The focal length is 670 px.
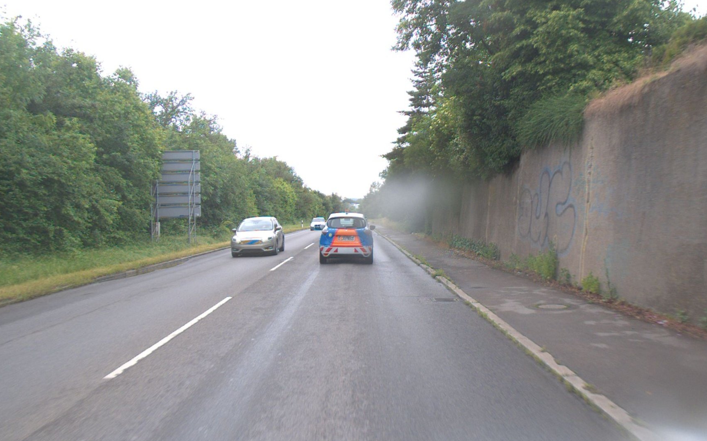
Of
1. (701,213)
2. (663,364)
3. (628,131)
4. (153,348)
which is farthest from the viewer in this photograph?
(628,131)

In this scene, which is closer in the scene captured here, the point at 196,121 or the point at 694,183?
the point at 694,183

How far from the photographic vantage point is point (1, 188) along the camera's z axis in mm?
20516

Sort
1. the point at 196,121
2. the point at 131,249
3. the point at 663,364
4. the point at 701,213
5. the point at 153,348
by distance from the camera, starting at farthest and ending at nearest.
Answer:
the point at 196,121 → the point at 131,249 → the point at 701,213 → the point at 153,348 → the point at 663,364

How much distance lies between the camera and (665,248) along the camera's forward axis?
9.06 meters

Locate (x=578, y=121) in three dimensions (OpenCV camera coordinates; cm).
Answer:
(433, -182, 1269)

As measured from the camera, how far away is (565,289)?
40.6 ft

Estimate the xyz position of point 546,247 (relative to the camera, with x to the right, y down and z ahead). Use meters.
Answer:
(4.32, 0.58, 14.83)

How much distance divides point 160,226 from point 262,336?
101 feet

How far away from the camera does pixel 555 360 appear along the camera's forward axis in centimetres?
683

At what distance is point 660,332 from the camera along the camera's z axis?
7987 millimetres

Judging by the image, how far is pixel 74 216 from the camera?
24.0 meters

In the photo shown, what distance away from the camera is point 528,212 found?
16628mm

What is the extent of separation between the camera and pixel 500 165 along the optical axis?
18541 mm

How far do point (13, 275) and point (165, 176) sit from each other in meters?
18.7

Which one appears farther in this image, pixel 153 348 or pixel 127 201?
pixel 127 201

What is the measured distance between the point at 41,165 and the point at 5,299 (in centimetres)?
1036

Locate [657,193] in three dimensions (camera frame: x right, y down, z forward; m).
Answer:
(4.37, -0.36, 9.44)

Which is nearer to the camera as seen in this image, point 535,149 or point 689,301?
point 689,301

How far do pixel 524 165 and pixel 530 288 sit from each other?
198 inches

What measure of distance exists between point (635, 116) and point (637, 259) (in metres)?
2.19

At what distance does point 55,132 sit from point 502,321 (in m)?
19.1

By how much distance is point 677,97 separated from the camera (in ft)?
29.6
